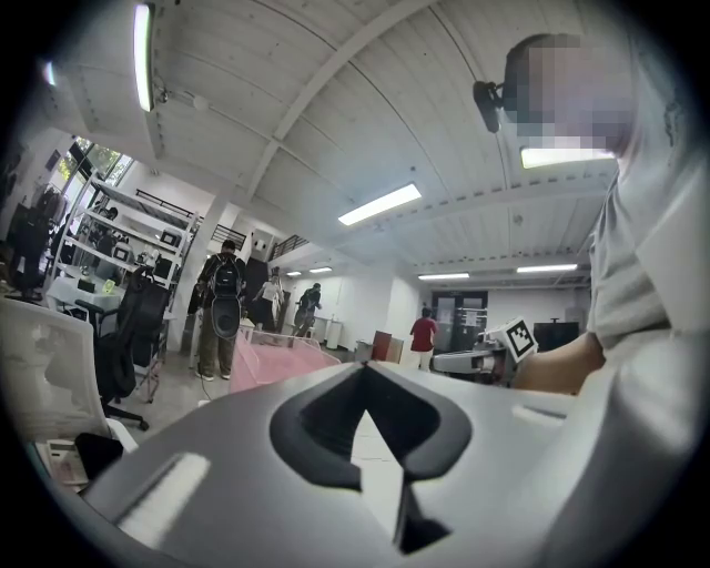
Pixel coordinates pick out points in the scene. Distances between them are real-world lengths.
Estimate the distance that separates the spot at pixel <455, 235> and the spot at pixel <464, 192>. Round it. Tell me briefly.
Best guess: 106cm.
please estimate depth for the spot at pixel <350, 132>
Round it. Tell me briefly.
About 137cm from the camera.
Where along the depth axis is the spot at pixel <458, 182>, counting from the camera? Round it. Tell me briefly.
Close to 165cm.
Depth estimate for the spot at pixel <455, 235>, please. Round it. Tell me briefly.
Somewhere near 270cm.
Find the distance between the spot at pixel <464, 192> and the camera. Round it. Tell me briefly.
Somewhere near 176cm.
